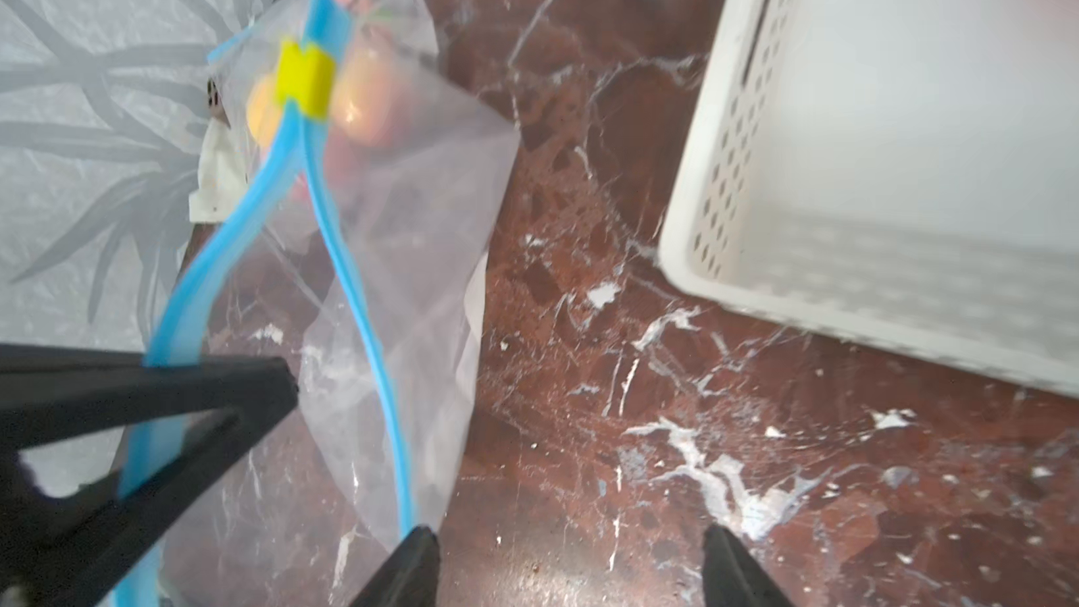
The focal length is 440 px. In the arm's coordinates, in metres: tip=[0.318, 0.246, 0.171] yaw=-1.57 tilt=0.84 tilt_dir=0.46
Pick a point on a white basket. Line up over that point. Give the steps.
White basket: pixel (943, 188)
Going straight down, the gripper lands at: (705, 474)
Gap right in the picture ≈ 0.121 m
Gap up in the picture ≈ 0.126 m
Picture right, in the arm's axes = (cos(yaw), sin(yaw)) = (cos(-1.57), sin(-1.57)) = (0.001, -1.000)
Picture up, in the arm's axes = (-sin(yaw), cos(yaw)) = (1.000, 0.001)
Move = gap right * picture right + gap up * picture up = 0.121 * (0.001, -1.000) + 0.126 * (1.000, 0.001) = (0.126, -0.121) m
Goal = tip + move = (0.318, 0.246) + (0.126, -0.121) = (0.444, 0.125) m
Length of the move = sqrt(0.126^2 + (-0.121)^2) = 0.175 m
Lined up already (within 0.02 m)? 0.175 >= 0.02, so no
